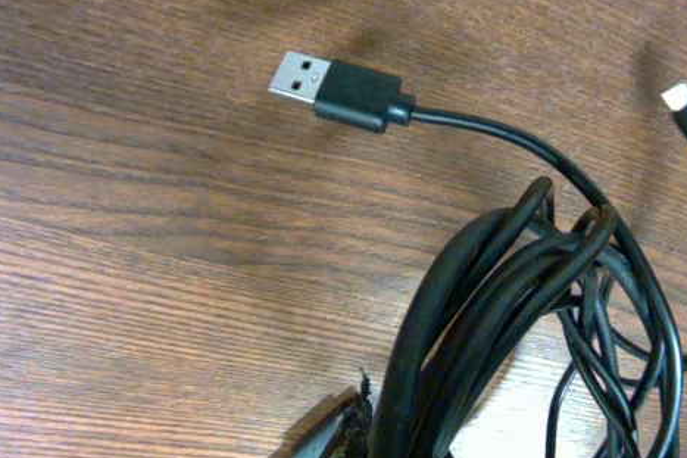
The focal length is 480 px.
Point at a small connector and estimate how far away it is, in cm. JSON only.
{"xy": [353, 94], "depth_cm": 12.1}
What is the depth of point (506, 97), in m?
0.161
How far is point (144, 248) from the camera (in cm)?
14.1
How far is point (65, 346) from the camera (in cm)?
14.0
